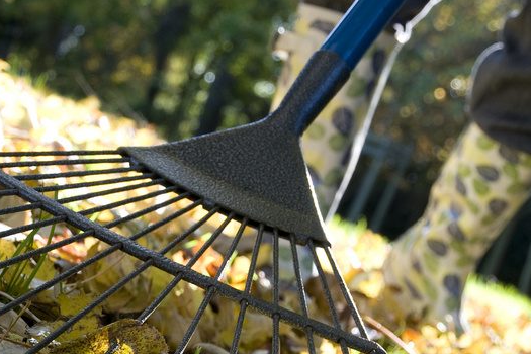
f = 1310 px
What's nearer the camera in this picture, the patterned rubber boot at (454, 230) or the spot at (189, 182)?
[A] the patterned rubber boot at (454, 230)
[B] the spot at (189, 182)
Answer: [B] the spot at (189, 182)
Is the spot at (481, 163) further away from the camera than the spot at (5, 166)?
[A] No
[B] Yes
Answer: [B] Yes
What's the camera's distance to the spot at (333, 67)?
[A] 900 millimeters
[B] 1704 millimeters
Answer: [A] 900 millimeters
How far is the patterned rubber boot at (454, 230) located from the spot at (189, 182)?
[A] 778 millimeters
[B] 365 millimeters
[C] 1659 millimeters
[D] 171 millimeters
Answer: [A] 778 millimeters
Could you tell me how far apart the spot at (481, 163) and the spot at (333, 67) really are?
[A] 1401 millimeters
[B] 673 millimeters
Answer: [B] 673 millimeters
